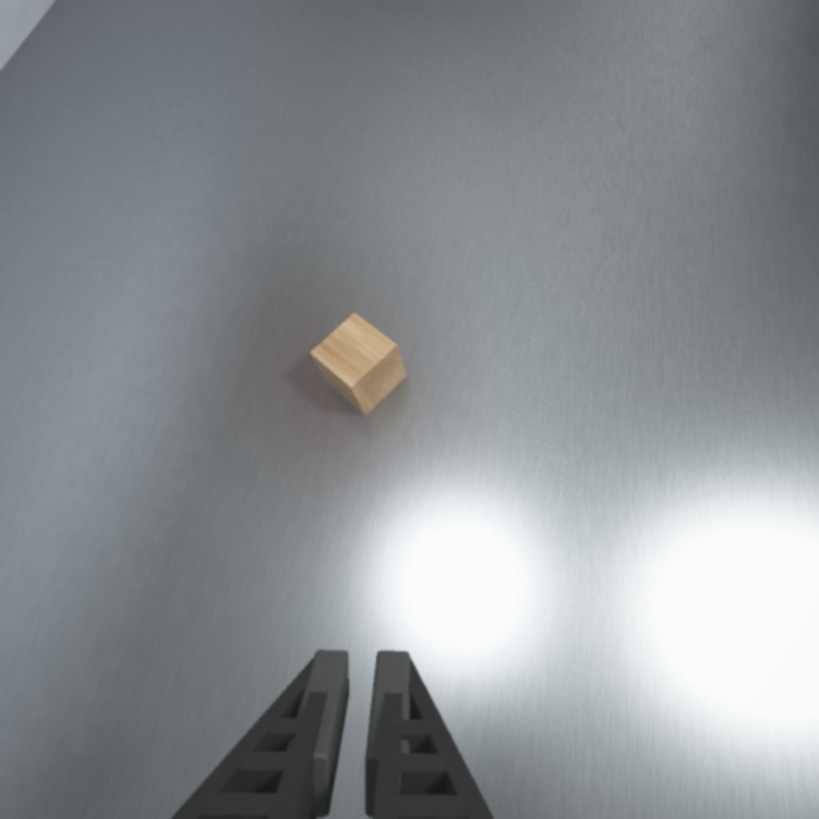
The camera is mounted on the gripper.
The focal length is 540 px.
Ignoring left-right and up-down, how far ahead of the fingers along the gripper's pointing direction is the spot at pixel (284, 480)? Reply in plain English.
=> The approach depth from the fingertips to the spot at pixel (284, 480) is about 215 millimeters.
What is the remaining forward travel for the fingers to reach the cube at (360, 363)? Reply in plain English.
=> The forward offset of the cube at (360, 363) from the gripper's fingertips along the tool axis is 210 millimeters.
The cube at (360, 363) is on the left or the right of the end effector? Reply in plain English.
=> Aligning the TCP with the cube at (360, 363) requires a shift to the left.
Give the horizontal offset in the image from the fingertips to the spot at pixel (562, 560). Reply in plain English.
=> The arm's lateral step to align the jaws with the spot at pixel (562, 560) is 91 millimeters right.
So if I just push forward from here, do I pass within 50 millimeters of the spot at pixel (281, 550)? (Y/N)
=> N.
